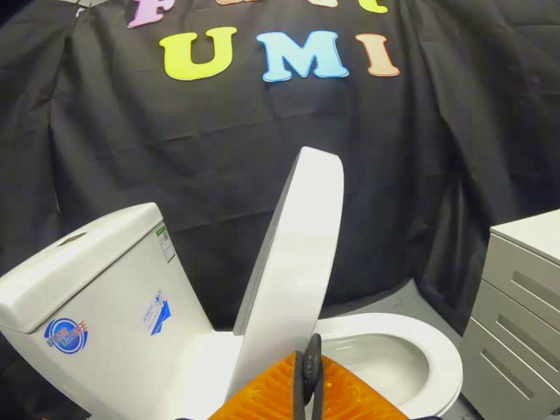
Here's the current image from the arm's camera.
the point at [464, 401] further than 200 millimeters from cam
(Y/N)

Y.

I need the actual distance from the point at [152, 363] to the point at [142, 373], not the on-screen one.

28 millimeters.

What's the distance from my viewpoint to the point at [402, 153]?

1093 millimeters.

The point at [397, 245]: more than 3000 millimeters from the lens or not? (Y/N)

N.

From where this photo was taken, how far away is the point at [152, 363]?

263 millimeters.

